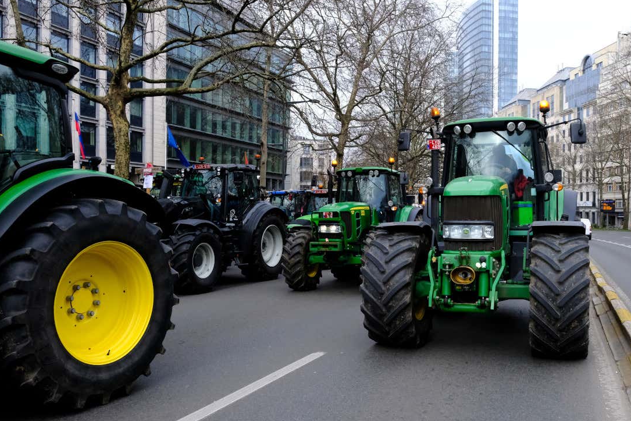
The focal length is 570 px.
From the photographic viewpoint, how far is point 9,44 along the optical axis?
416 cm

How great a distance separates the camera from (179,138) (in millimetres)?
46369

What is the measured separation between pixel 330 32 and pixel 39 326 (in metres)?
13.6

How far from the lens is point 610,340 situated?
22.4ft

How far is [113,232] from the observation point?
445 centimetres

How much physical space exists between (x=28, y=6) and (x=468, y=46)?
97.7ft

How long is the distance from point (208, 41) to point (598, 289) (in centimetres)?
1243

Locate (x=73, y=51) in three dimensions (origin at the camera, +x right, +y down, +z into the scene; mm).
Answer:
(-14124, -9278, 33350)

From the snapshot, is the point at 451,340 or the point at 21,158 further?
the point at 451,340

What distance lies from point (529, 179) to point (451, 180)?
1004mm

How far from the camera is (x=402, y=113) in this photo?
99.9 ft

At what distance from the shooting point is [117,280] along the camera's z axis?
15.7 ft

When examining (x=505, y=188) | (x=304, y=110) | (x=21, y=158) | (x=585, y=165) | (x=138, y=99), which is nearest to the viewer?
(x=21, y=158)

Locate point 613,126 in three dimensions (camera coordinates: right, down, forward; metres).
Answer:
(31.55, -8.87, 59.29)

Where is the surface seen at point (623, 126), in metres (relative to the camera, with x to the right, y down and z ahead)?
(33.65, -9.16, 61.18)

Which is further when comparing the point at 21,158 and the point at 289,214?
the point at 289,214

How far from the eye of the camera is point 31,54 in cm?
427

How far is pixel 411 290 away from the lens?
5.93 meters

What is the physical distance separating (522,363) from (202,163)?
862 cm

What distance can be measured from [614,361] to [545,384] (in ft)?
4.56

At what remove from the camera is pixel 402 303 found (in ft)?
19.3

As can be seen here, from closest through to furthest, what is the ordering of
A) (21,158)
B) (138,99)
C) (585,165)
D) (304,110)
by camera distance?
(21,158) → (304,110) → (138,99) → (585,165)

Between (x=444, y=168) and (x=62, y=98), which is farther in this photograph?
(x=444, y=168)
